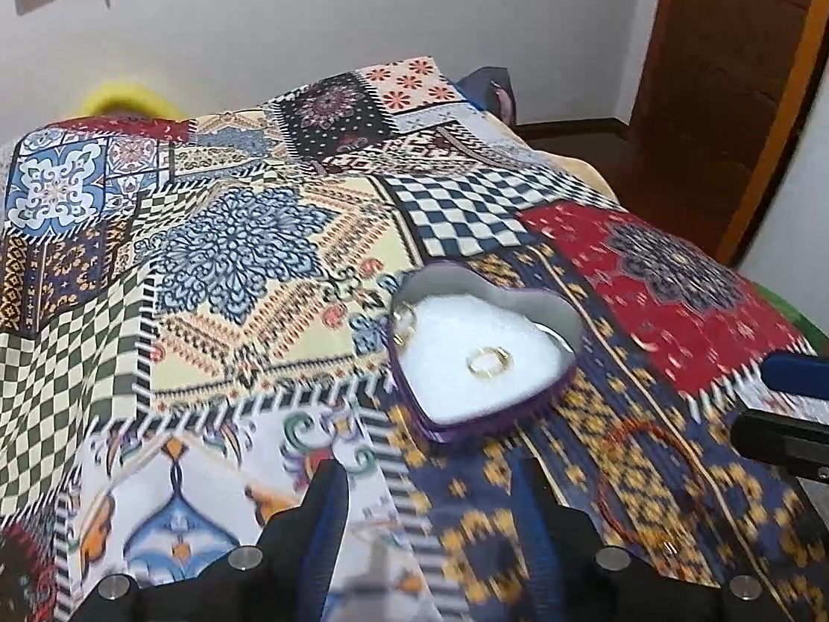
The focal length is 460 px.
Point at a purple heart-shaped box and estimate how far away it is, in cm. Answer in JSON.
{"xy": [475, 426], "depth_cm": 19.4}
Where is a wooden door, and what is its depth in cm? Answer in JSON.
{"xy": [743, 25], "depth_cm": 108.6}
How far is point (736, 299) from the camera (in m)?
0.281
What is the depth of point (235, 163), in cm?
45.6
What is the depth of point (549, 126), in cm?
180.2
